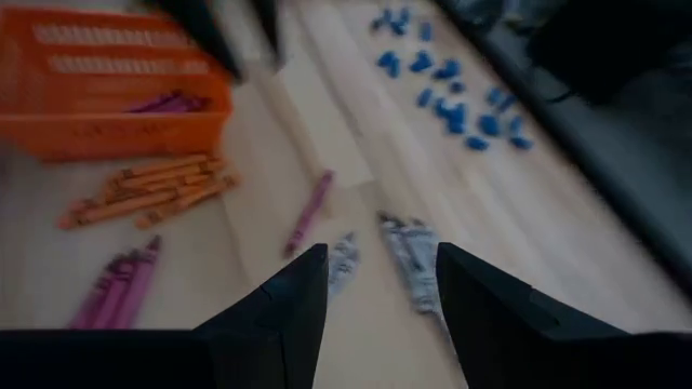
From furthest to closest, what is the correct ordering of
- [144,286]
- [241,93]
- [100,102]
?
[241,93]
[100,102]
[144,286]

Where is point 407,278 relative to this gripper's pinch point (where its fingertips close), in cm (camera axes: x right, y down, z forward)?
(3.5, 4.6, 16.9)

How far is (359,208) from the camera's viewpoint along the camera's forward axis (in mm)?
308

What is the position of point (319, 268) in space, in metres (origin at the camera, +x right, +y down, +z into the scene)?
(-0.007, 0.018, 0.086)

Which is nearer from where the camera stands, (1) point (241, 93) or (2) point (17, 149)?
(2) point (17, 149)

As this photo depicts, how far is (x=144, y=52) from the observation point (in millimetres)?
298

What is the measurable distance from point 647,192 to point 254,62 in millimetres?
2123

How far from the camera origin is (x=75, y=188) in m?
0.25

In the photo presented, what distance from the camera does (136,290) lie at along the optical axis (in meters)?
0.22

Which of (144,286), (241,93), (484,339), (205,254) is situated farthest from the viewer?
(241,93)

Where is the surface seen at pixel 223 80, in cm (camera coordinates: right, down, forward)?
(-10.7, -9.9, 30.0)

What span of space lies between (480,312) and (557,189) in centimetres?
37.0

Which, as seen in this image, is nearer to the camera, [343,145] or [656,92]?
[343,145]

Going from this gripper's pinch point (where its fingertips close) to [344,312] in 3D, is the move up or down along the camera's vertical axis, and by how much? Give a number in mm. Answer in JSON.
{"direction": "down", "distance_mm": 66}

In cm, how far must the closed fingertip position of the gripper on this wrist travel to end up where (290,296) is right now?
4.5

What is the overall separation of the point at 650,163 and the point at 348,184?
7.511 feet

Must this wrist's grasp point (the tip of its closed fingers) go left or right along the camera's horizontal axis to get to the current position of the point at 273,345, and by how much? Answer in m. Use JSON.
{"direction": "left", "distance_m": 0.022}

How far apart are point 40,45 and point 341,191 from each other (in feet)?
0.86

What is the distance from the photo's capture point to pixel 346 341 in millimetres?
245

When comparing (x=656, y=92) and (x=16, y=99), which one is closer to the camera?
(x=16, y=99)

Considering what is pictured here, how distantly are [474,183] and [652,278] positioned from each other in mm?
202

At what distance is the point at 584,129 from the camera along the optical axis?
192.2cm

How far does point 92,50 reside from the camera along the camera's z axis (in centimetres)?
28.5

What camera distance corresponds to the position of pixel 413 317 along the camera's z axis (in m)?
0.27

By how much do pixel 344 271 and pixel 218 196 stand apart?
11.5cm

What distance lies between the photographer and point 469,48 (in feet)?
1.63

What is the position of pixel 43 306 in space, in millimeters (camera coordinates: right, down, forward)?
(-184, 67, 211)
